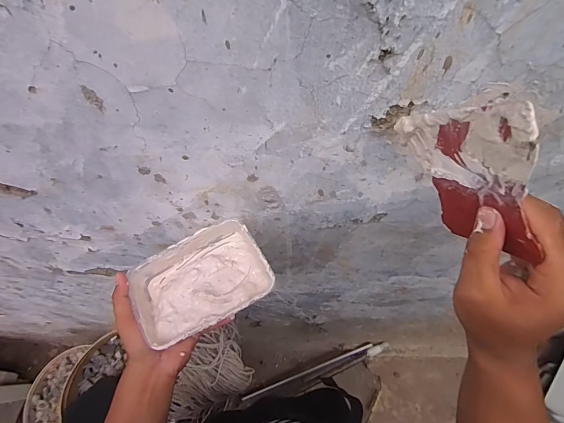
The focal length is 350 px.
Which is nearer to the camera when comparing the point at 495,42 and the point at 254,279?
the point at 495,42

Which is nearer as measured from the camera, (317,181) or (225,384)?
(317,181)

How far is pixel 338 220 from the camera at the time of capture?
494 mm

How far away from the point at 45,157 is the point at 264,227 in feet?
0.92

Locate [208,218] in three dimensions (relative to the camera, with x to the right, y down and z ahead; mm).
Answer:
(-103, 10, 487)

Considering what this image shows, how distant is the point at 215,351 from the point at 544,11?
26.76 inches

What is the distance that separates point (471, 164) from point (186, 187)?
11.84 inches

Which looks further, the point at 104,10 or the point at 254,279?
the point at 254,279

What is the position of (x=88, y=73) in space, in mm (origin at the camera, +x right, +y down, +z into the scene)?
(-155, -110, 277)

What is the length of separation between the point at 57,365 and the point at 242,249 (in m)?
1.03

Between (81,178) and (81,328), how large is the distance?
966 mm

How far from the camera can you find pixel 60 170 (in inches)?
15.52

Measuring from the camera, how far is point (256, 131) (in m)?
0.34

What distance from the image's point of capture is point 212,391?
676 millimetres

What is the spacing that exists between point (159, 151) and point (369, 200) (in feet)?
0.84

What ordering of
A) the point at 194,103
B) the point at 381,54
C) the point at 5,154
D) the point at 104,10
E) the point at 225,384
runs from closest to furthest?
the point at 104,10, the point at 381,54, the point at 194,103, the point at 5,154, the point at 225,384

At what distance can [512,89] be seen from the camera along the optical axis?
0.963 ft

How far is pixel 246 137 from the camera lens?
34.4cm

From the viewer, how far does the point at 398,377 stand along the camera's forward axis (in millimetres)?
1413

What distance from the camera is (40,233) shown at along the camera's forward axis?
53.2 cm

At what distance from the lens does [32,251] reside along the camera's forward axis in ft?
1.96

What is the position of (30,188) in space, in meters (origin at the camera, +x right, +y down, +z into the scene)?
(-0.308, -0.028, 0.423)

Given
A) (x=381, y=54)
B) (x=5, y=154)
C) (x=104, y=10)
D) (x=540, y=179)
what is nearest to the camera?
(x=104, y=10)
